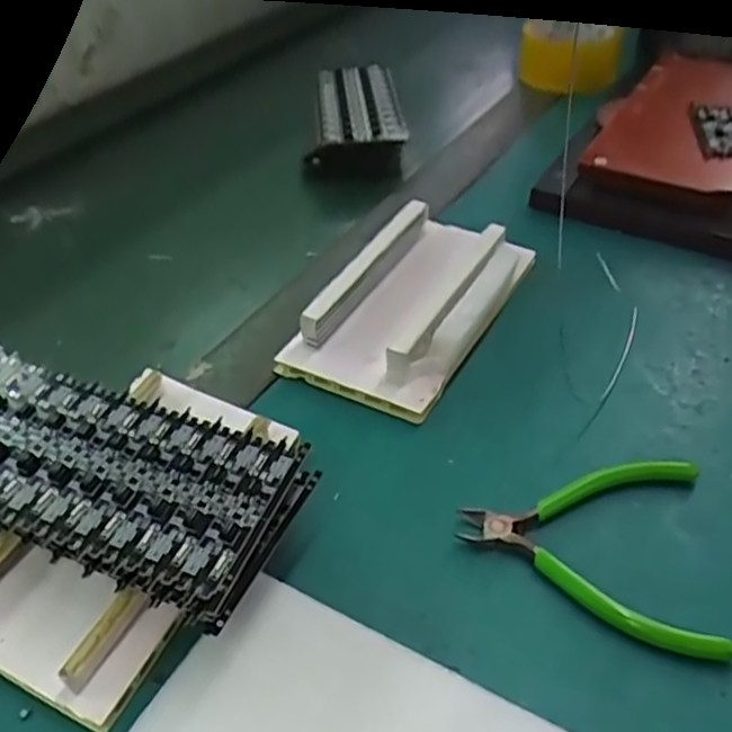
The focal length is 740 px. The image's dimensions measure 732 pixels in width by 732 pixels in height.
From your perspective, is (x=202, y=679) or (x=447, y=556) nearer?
(x=202, y=679)

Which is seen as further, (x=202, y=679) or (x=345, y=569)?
(x=345, y=569)

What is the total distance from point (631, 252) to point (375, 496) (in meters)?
0.264

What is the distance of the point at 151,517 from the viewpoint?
287 millimetres

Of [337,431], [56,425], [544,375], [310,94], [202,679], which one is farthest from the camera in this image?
[310,94]

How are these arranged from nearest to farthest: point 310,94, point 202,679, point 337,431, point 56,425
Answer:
1. point 202,679
2. point 56,425
3. point 337,431
4. point 310,94

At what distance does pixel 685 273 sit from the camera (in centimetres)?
49.5

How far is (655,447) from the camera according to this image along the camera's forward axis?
1.257 ft

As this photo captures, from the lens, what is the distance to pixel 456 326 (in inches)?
15.72

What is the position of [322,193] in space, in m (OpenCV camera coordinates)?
(-0.037, -0.146, 0.628)

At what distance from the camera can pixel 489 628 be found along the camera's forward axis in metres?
0.311

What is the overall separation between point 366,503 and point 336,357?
94 millimetres

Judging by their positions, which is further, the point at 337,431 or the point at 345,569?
the point at 337,431

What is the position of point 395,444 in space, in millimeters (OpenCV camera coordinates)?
(16, 41, 387)

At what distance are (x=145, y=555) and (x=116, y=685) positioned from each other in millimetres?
56

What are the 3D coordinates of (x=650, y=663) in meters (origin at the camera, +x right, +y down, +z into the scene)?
(0.114, 0.120, 0.299)

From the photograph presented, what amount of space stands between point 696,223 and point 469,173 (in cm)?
21.9

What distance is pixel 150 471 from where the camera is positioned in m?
0.304

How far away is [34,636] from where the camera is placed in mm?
298

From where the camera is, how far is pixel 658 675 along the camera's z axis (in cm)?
29.5

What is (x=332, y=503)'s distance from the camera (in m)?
0.354

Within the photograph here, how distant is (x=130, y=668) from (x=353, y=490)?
126 millimetres

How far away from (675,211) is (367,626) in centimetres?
35.2
